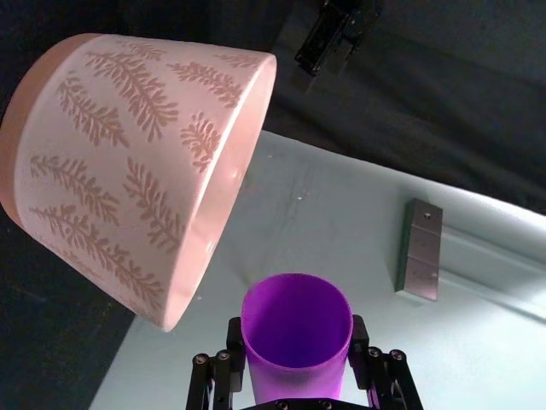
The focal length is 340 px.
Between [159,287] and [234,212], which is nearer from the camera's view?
[159,287]

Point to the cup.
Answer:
(298,328)

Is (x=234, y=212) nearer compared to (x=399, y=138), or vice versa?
(x=234, y=212)

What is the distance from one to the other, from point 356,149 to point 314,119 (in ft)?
0.435

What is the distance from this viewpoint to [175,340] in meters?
0.668

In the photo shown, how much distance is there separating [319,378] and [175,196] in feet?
0.311

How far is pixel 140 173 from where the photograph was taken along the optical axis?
0.335ft

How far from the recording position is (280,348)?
0.575ft

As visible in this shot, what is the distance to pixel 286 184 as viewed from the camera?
2.862 feet

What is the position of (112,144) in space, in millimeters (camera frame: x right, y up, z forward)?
(-50, 19, 104)

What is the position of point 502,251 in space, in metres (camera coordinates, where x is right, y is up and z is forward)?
(0.639, -0.127, 0.924)

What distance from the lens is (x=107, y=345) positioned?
345 millimetres

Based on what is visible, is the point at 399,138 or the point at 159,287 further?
the point at 399,138

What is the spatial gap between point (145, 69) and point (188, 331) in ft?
2.148

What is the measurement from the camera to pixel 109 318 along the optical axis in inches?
12.84

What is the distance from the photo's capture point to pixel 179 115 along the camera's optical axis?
10.3 cm

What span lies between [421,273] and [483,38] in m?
0.521

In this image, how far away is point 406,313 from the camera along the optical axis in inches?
31.20
